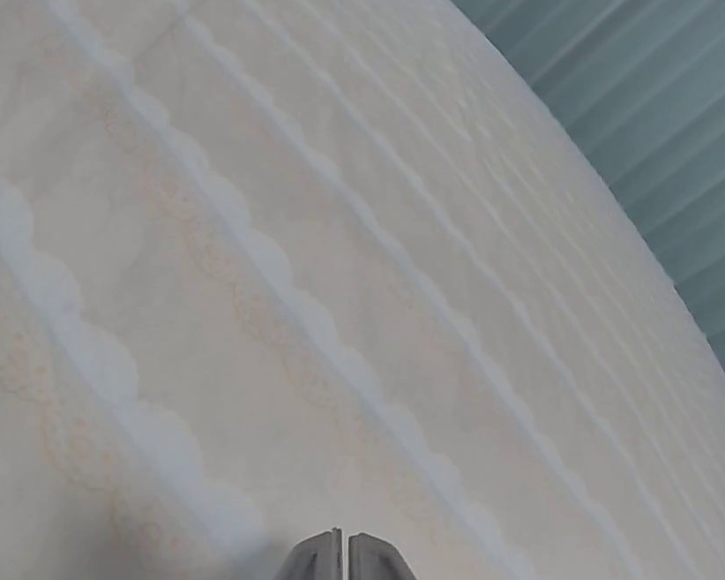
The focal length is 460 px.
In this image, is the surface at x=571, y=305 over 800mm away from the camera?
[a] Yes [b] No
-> b
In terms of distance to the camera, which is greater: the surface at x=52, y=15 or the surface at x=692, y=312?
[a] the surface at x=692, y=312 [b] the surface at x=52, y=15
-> a
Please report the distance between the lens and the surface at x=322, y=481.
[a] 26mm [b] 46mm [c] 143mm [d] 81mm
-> c
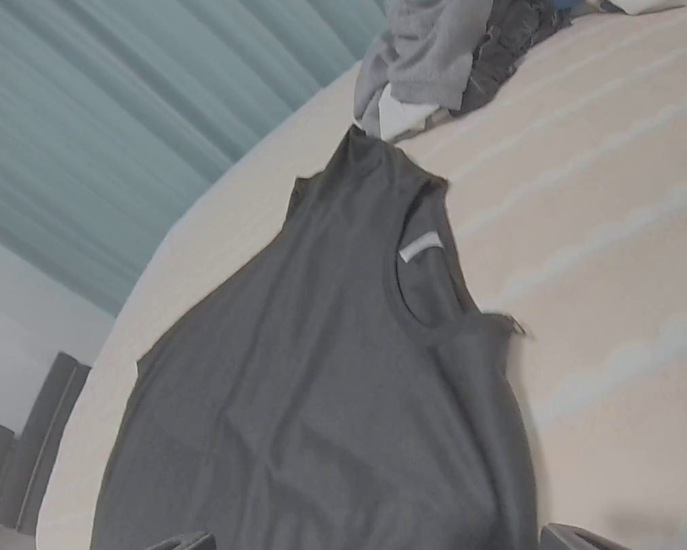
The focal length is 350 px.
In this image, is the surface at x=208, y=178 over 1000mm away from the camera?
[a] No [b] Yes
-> b
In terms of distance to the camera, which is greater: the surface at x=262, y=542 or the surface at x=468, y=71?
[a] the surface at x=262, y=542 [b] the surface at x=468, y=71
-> b
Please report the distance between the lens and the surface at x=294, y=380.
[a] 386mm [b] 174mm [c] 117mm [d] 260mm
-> d
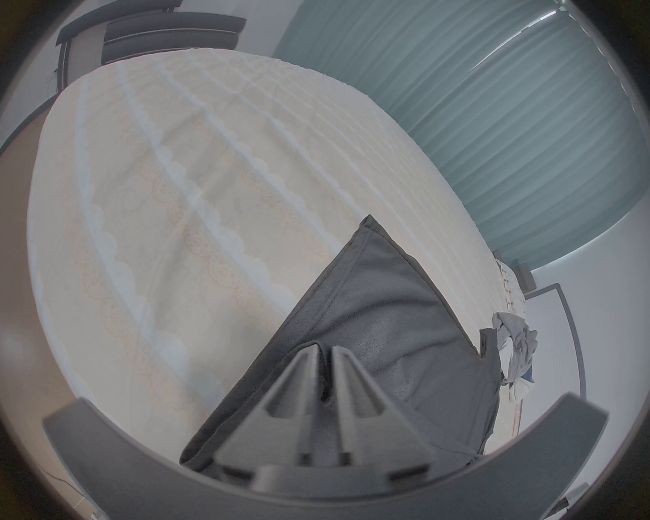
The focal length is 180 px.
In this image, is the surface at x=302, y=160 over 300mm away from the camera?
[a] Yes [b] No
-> b
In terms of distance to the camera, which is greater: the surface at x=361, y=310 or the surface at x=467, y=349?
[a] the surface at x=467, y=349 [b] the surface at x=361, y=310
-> a
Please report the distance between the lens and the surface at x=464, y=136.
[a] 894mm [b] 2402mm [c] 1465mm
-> a
